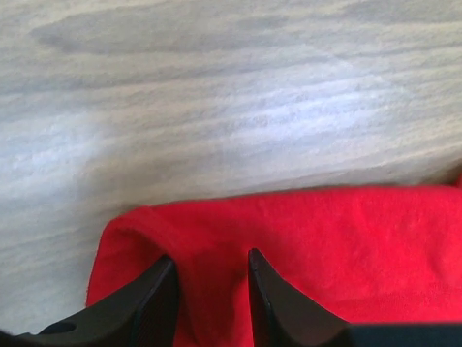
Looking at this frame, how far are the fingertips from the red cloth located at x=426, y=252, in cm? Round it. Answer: It measures 9 centimetres.
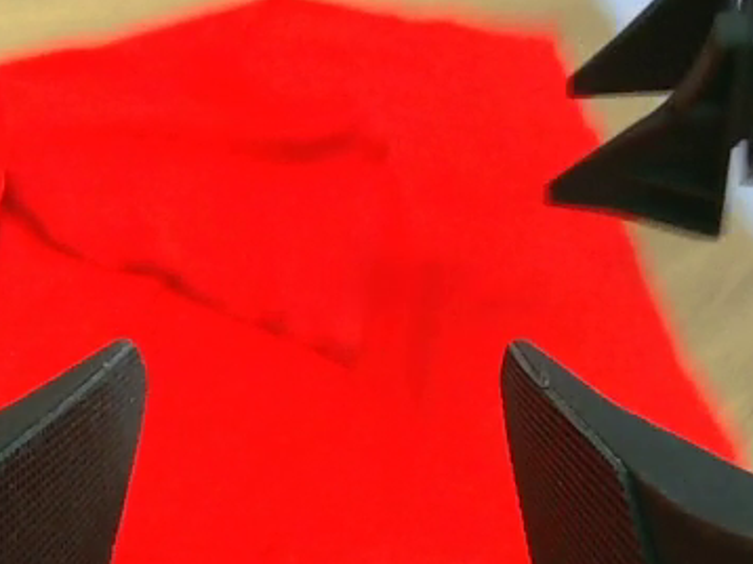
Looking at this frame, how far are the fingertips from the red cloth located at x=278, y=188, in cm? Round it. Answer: It measures 36 centimetres.
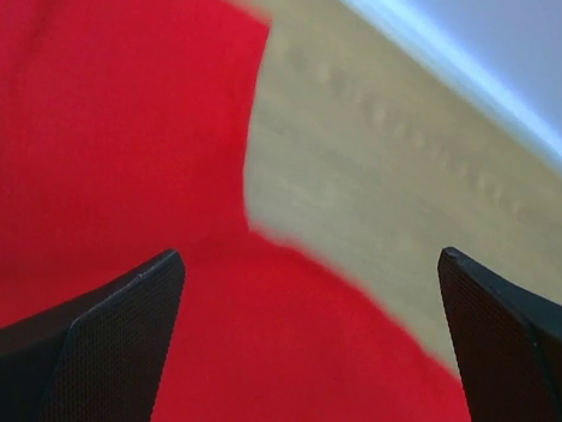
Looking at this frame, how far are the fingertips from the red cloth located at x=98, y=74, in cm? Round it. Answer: It measures 17 centimetres.
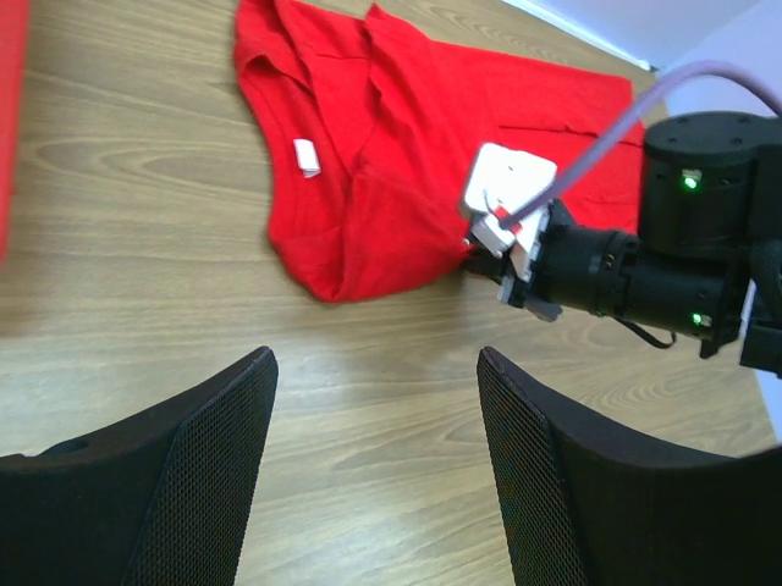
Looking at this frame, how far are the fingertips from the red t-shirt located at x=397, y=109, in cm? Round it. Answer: It measures 34 centimetres.
